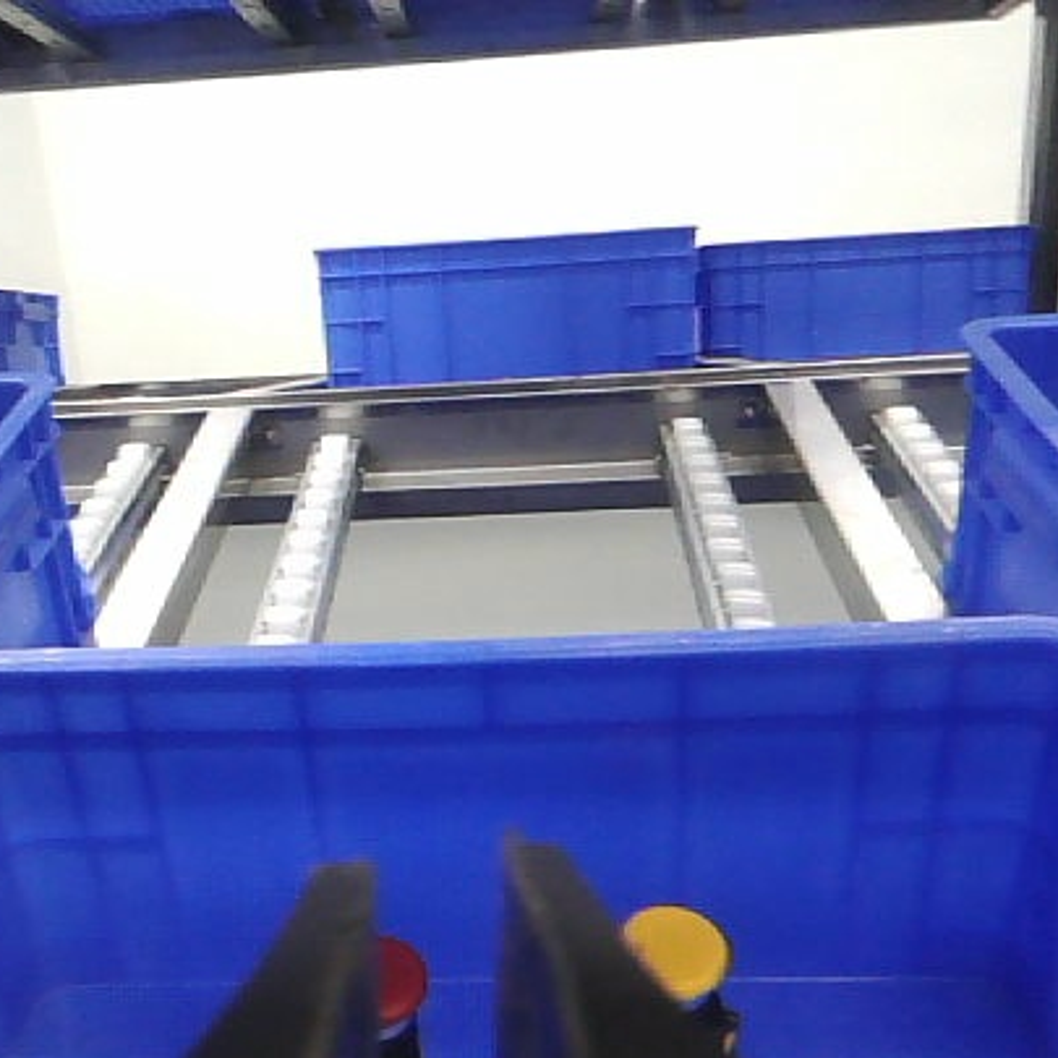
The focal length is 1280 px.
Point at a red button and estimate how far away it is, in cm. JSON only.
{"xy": [400, 965], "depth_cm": 43.8}
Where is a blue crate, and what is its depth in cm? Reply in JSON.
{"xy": [557, 301], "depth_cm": 139.1}
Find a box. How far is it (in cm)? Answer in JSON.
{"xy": [865, 293], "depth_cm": 162.6}
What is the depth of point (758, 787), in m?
0.467
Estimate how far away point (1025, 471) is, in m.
0.601
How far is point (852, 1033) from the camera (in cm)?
48.7
